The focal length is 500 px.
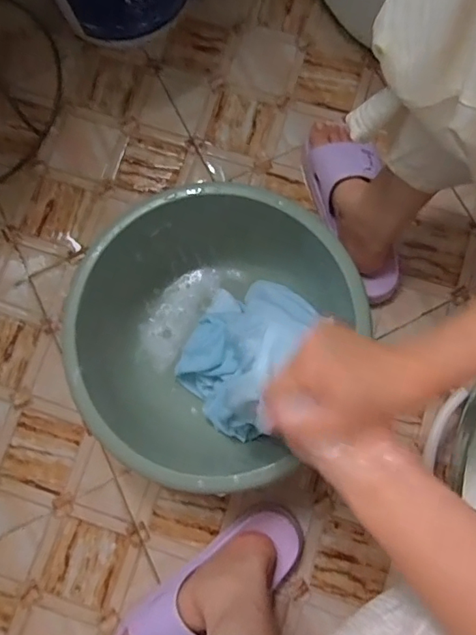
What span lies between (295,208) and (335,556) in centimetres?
43.6

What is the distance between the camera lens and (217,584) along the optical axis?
544 millimetres

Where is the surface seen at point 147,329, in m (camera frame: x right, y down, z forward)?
(-0.126, 0.010, 0.681)

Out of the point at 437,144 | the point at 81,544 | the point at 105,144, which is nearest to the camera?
the point at 437,144

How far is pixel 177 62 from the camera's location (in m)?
0.732

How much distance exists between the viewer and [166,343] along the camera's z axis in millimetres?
682

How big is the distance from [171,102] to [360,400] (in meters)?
0.573

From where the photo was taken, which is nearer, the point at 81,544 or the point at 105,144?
the point at 81,544

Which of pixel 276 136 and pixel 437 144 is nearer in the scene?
pixel 437 144

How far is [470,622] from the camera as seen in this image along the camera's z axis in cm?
30.5

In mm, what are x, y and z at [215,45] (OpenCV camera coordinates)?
(-36, -423, 733)

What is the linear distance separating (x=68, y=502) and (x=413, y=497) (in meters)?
0.471

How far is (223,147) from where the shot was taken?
72.9 cm

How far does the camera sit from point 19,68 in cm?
73.2

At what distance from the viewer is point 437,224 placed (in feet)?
2.254

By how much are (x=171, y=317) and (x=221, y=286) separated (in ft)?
0.266

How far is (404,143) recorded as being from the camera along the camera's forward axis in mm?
457

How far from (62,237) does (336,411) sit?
50.9 cm

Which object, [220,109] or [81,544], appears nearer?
[81,544]

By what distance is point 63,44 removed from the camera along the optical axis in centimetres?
73.9

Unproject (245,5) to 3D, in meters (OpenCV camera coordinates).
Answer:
(0.010, -0.488, 0.735)

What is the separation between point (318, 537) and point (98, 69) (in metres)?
0.733

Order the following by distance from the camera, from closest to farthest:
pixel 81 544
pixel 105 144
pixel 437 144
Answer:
pixel 437 144
pixel 81 544
pixel 105 144
